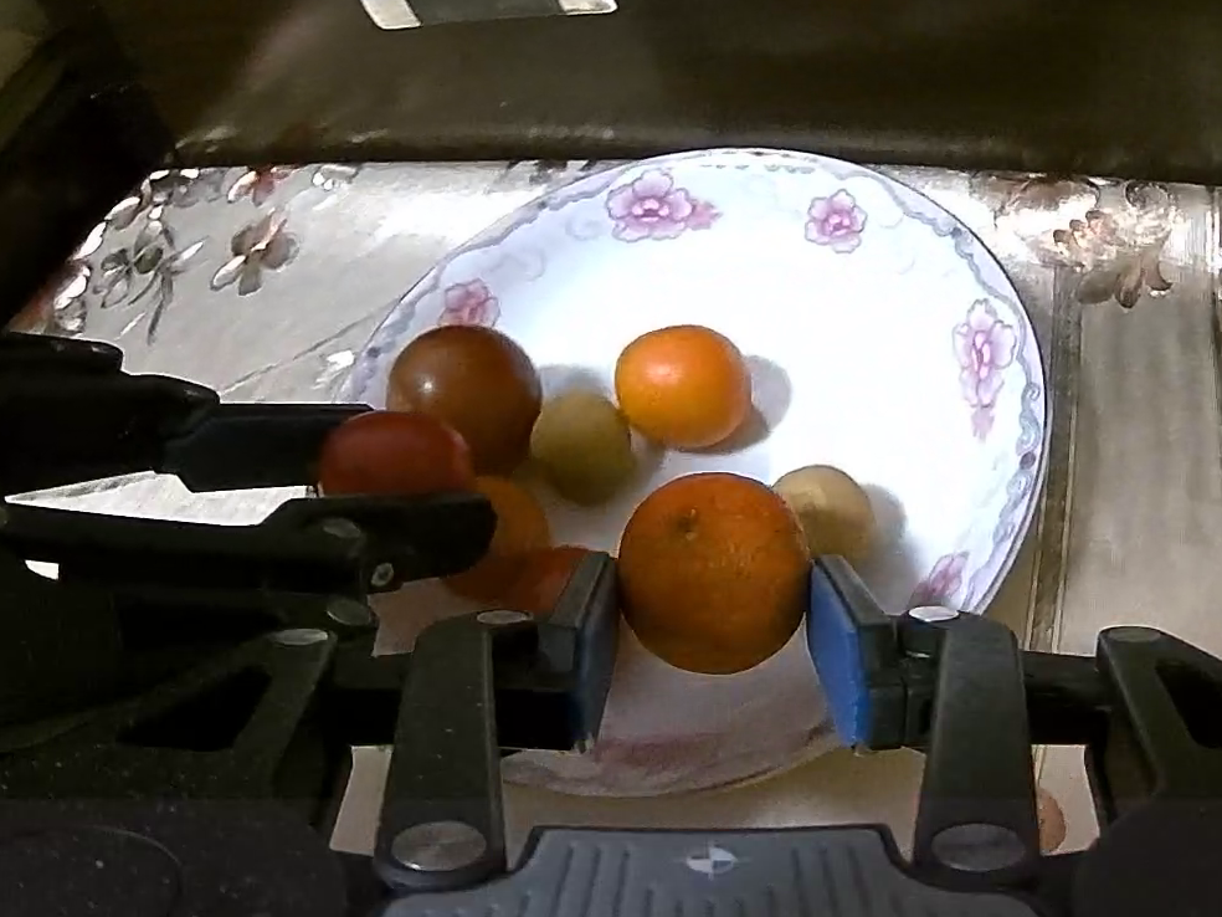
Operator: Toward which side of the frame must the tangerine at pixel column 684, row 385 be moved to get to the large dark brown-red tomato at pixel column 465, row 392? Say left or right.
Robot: left
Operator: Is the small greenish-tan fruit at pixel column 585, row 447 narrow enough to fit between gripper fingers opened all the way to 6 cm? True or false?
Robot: true
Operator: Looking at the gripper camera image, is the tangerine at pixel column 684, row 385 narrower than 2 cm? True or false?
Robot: false
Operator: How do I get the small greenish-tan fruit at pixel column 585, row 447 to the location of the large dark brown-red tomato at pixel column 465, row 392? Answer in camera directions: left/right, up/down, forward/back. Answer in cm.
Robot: 2.9 cm to the left; 1.4 cm up; 0.6 cm back
